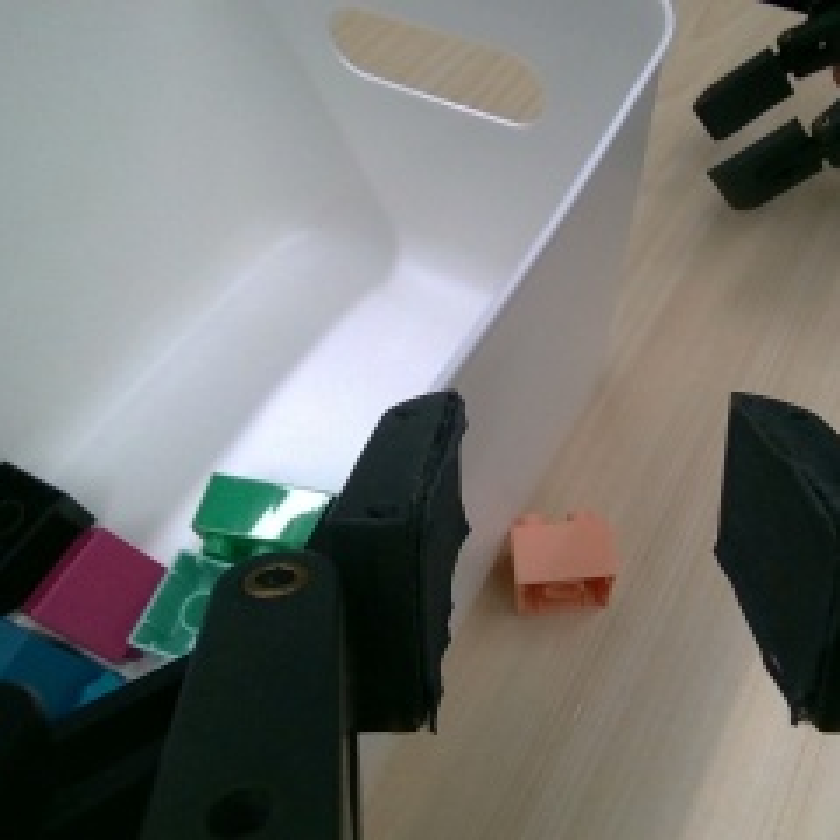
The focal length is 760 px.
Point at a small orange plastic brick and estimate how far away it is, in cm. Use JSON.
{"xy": [565, 561], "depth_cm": 23.9}
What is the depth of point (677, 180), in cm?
37.8
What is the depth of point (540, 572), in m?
0.237
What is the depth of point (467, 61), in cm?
42.9
